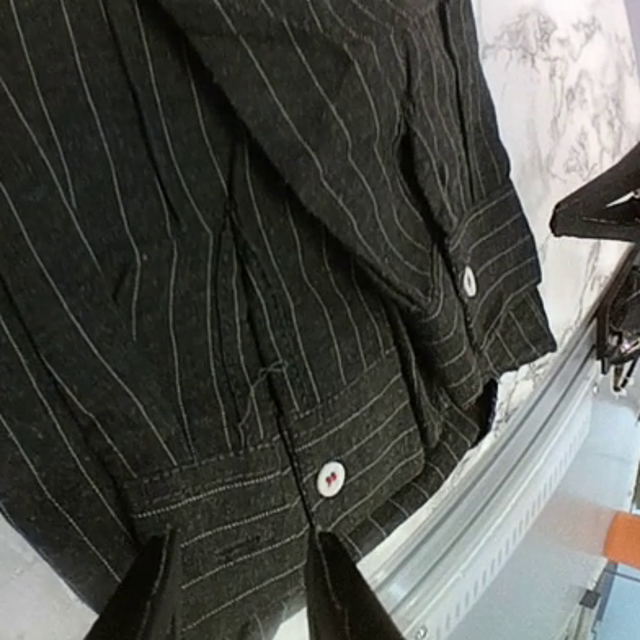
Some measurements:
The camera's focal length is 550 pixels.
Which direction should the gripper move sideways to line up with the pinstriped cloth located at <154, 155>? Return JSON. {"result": "left"}
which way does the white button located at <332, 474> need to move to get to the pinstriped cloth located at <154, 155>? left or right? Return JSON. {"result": "left"}
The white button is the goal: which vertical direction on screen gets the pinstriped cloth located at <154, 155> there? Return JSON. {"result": "down"}
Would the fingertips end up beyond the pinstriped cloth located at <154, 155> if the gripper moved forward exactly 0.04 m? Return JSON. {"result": false}
